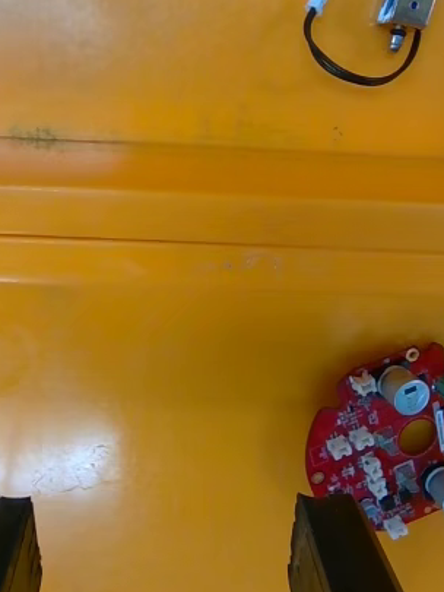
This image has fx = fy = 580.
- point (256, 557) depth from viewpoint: 302 mm
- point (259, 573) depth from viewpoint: 306 mm
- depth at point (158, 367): 255 mm
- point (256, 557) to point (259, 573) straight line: 11 mm
